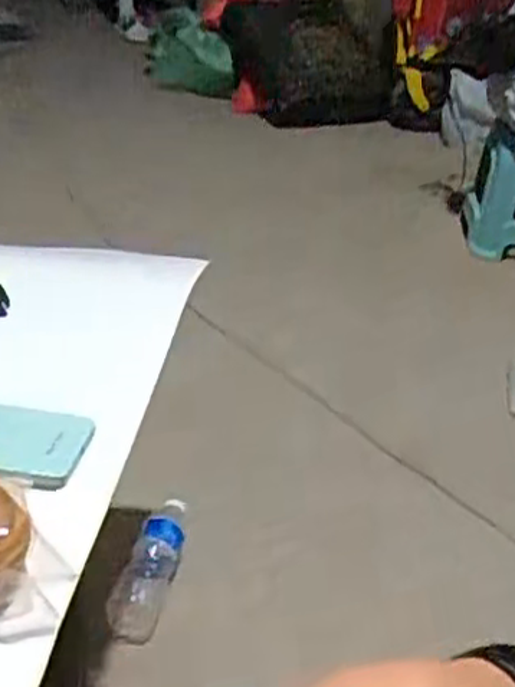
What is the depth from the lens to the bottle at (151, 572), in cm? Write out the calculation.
Edge pixels: (176, 499), (120, 641)
Actual size parallel to the image plane ≈ 20.2 cm
Size in pixels = √((176 - 120)² + (641 - 499)²) = 153 px
Focal length ≈ 880 px
Depth = focal length × actual size / size in pixels = 880 × 20.2 / 153 = 116.2 cm
